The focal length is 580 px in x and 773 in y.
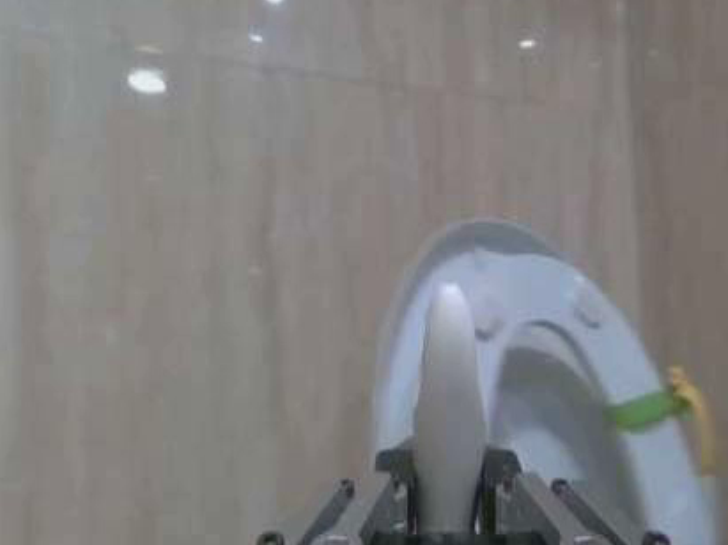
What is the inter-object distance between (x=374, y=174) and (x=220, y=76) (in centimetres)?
22.6

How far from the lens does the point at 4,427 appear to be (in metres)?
0.638

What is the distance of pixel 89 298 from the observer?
0.683m

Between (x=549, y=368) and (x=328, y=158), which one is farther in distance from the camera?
(x=328, y=158)

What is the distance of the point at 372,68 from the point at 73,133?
0.395 metres

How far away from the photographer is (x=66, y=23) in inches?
28.02

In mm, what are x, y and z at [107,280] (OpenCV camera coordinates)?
(-294, 7, 691)

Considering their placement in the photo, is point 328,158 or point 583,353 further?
point 328,158

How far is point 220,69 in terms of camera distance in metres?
0.770

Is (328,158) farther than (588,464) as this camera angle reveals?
Yes

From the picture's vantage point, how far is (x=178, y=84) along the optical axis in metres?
0.749

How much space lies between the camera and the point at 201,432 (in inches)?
27.57

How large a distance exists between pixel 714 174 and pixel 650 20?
258 mm

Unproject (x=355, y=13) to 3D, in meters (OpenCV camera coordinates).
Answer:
(-0.013, -0.289, 0.857)

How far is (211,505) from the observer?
0.691m

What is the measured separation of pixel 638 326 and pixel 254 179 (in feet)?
2.309

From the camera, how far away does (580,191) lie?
0.979m

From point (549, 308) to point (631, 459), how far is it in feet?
0.467

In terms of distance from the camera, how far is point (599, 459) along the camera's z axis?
60.2 cm

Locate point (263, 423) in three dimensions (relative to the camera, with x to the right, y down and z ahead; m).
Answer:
(-0.125, 0.140, 0.726)

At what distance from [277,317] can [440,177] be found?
0.299 metres
